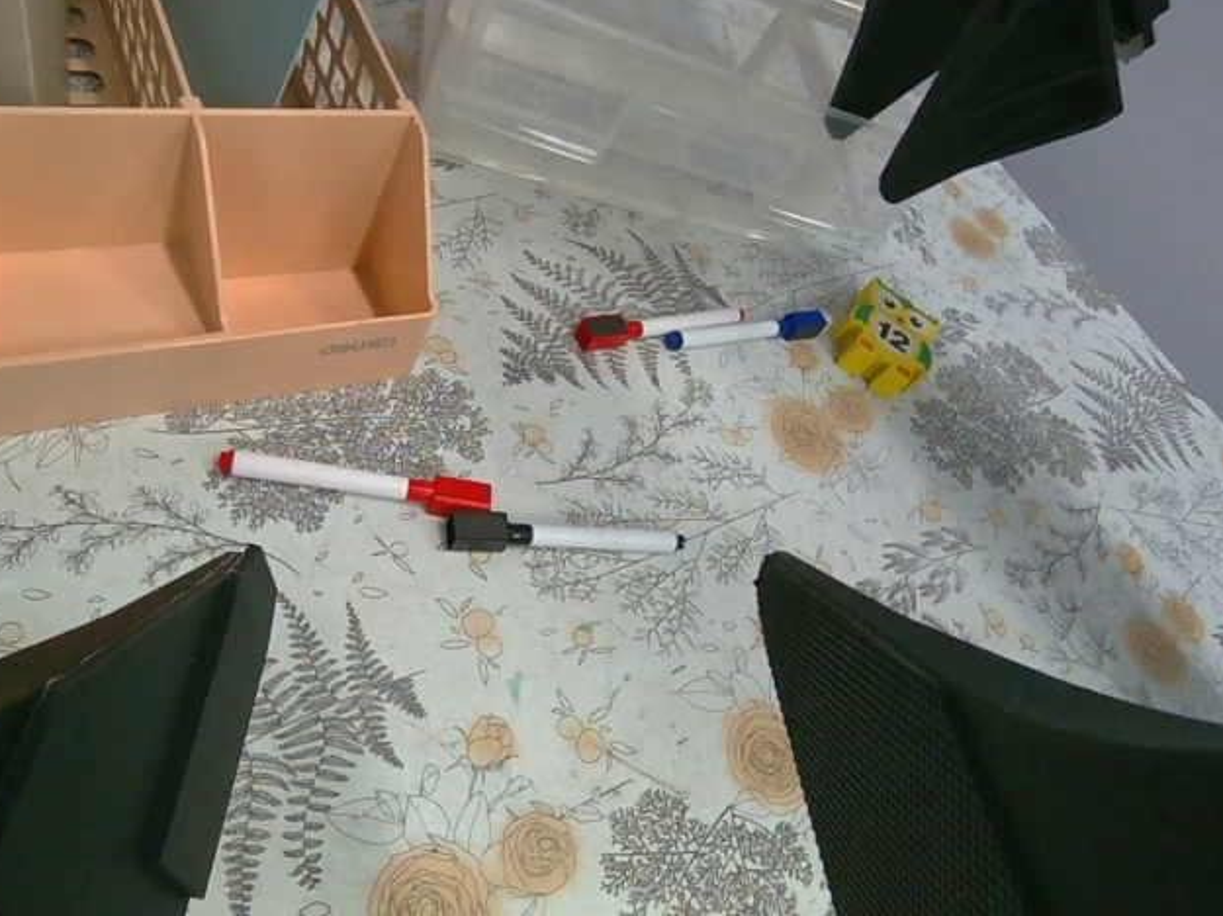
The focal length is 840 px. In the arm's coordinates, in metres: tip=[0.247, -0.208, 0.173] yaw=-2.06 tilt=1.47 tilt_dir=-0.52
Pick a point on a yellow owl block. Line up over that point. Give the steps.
Yellow owl block: pixel (883, 333)
Where the gripper would land: (350, 771)
Error right in the picture: about 0.268 m
Error up in the picture: about 0.255 m
Picture right, in the arm's axes = (cos(yaw), sin(yaw)) = (cos(-2.06), sin(-2.06)) = (-0.470, -0.883)
Picture up, in the arm's axes = (-sin(yaw), cos(yaw)) = (0.883, -0.470)
Move = error right * picture right + error up * picture up = 0.268 * (-0.470, -0.883) + 0.255 * (0.883, -0.470) = (0.099, -0.356) m
Goal = tip + move = (0.247, -0.208) + (0.099, -0.356) = (0.346, -0.564) m
Distance to move = sqrt(0.099^2 + (-0.356)^2) = 0.370 m
Lined up before the move (within 0.02 m)? 0.370 >= 0.02, so no
